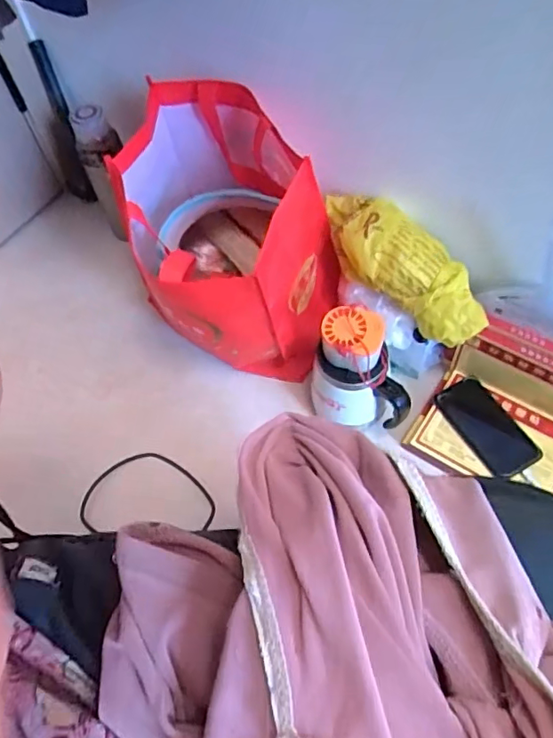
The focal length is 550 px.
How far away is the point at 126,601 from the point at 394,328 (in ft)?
1.642

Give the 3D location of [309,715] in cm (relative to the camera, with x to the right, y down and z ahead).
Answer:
(1.2, 12.7, 20.1)

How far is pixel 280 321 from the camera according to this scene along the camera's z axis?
649 millimetres

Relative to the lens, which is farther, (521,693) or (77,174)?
(77,174)

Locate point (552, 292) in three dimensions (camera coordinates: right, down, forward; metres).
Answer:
(0.298, -0.082, 0.589)

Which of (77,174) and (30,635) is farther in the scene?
(77,174)

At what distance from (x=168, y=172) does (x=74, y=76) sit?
19.3 cm

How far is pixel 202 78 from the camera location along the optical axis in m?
0.705

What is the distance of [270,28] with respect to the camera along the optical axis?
0.595m

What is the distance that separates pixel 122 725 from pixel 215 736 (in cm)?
4.8

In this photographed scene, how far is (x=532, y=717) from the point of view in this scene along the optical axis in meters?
0.188

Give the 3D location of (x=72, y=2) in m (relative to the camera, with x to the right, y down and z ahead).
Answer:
(-0.181, -0.326, 0.484)

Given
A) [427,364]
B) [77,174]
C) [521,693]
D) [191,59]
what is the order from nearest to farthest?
[521,693] → [191,59] → [427,364] → [77,174]

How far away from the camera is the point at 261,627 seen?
0.714 ft

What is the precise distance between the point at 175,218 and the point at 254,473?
0.531m

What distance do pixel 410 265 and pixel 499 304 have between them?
131mm

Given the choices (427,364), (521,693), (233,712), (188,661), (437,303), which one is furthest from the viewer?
(427,364)

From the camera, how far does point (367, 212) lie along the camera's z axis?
0.636 metres

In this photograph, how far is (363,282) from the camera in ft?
2.134

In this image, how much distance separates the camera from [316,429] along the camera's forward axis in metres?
0.289

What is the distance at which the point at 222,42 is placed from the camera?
0.636 m

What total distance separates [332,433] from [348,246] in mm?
400
